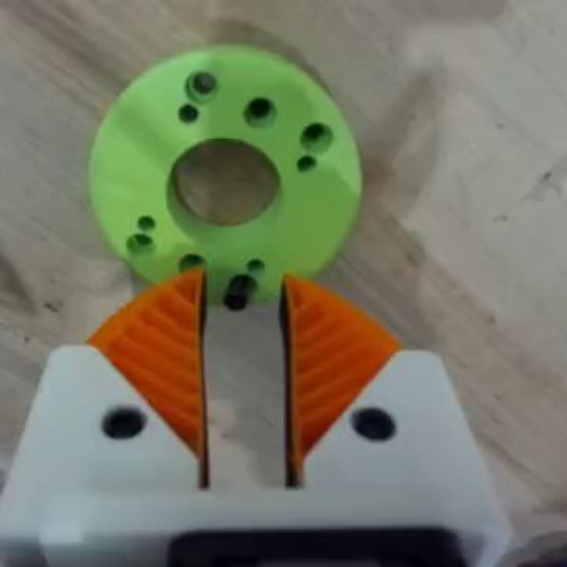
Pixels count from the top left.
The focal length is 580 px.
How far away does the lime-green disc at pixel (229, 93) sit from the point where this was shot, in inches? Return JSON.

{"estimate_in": 6.7}

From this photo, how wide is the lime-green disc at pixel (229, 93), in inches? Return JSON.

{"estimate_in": 3.4}

